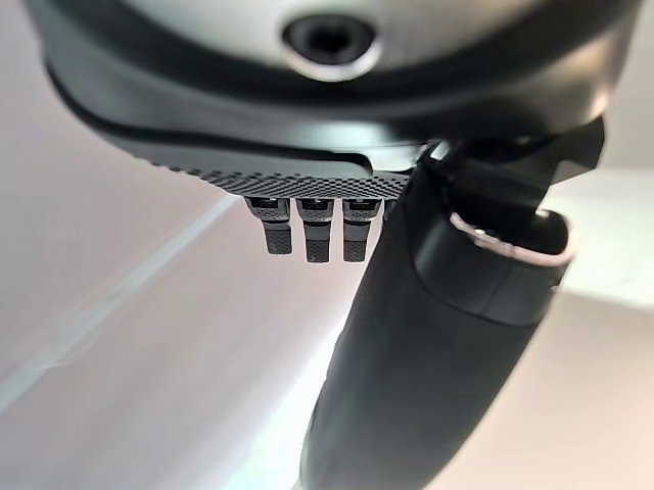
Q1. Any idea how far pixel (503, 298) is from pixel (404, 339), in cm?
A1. Approx. 2.3 cm.

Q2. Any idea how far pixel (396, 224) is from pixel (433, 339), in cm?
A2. Approx. 2.7 cm.

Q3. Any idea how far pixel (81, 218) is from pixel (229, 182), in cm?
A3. Approx. 63.5 cm.

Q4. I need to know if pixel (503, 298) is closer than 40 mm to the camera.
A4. Nope.

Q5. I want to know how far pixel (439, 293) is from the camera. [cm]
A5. Approx. 6.6 cm.

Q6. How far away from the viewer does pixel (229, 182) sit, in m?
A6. Approx. 0.080 m.

